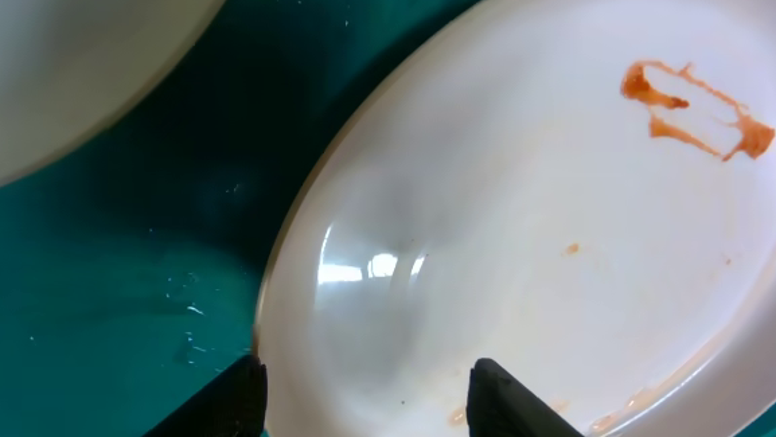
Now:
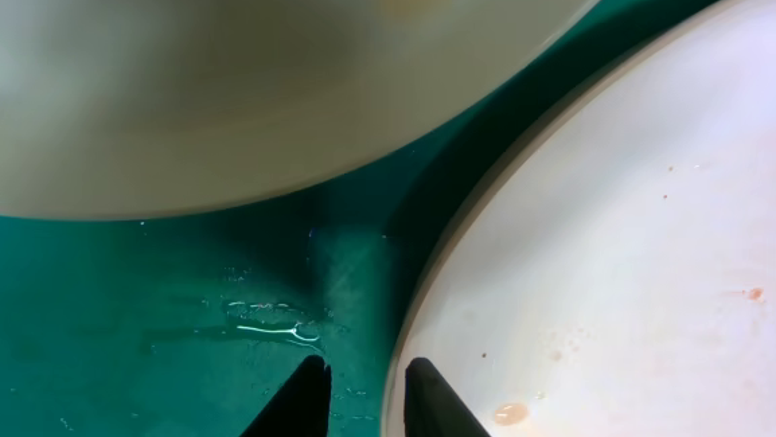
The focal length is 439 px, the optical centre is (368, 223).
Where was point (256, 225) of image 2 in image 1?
[89, 206]
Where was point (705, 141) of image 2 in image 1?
[499, 38]
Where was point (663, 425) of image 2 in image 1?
[557, 323]
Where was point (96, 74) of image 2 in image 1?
out of view
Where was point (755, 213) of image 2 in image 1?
[576, 100]
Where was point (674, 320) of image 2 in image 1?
[534, 220]
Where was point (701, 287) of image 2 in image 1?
[549, 182]
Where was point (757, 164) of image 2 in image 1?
[561, 51]
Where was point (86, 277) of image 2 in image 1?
out of view
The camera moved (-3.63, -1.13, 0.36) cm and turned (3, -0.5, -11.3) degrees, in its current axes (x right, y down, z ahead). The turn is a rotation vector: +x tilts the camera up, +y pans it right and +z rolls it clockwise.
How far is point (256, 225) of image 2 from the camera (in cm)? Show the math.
Match in image 1: (89, 206)
Lens distortion: small
Corrected for the turn = (89, 206) rotated by (-3, 0.5, 11.3) degrees = (102, 175)
Shift in x = 102 - 256 = -154 px
Pixels from centre = 102 - 368 = -266 px
Depth = (focal length * move right - pixels from centre * move ahead) / shift = (439 * (-3.63) - (-266) * 0.36) / (-154) = (-1593.57 - (-95.76)) / (-154) = -1497.81 / (-154) = 9.7 cm
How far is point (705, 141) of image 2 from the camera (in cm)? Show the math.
Match in image 1: (499, 38)
Lens distortion: small
Corrected for the turn = (499, 38) rotated by (-3, 0.5, 11.3) degrees = (532, 93)
Shift in x = 532 - 705 = -173 px
Pixels from centre = 532 - 368 = 164 px
Depth = (focal length * move right - pixels from centre * move ahead) / shift = (439 * (-3.63) - 164 * 0.36) / (-173) = (-1593.57 - 59.04) / (-173) = -1652.61 / (-173) = 9.6 cm
